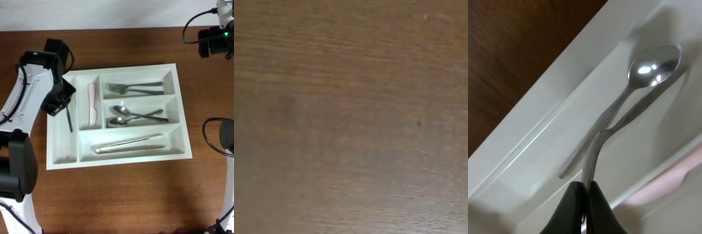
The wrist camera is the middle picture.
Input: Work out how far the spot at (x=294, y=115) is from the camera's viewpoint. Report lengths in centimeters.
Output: about 30.8 centimeters
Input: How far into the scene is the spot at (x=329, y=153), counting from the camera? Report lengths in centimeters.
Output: about 31.4 centimeters
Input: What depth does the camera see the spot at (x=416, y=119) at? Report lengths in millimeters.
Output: about 313 millimeters
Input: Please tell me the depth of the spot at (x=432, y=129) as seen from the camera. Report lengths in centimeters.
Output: about 31.5 centimeters
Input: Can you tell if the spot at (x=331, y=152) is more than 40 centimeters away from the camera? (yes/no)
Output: no
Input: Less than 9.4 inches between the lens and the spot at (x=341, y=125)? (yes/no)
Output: no
